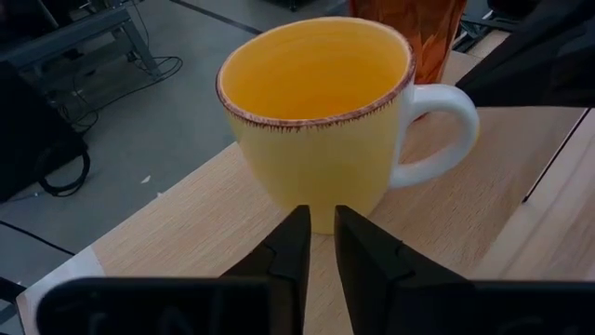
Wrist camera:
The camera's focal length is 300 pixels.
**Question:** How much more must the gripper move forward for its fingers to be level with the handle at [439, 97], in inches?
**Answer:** 1.1 inches

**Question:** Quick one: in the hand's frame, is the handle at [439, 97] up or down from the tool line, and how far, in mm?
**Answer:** 42 millimetres up

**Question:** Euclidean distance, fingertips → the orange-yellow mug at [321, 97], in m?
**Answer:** 0.081 metres

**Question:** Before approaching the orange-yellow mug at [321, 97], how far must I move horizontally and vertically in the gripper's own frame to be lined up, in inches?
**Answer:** 0.1 inches right; 1.4 inches up

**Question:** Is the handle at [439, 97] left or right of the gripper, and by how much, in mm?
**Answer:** 46 millimetres right

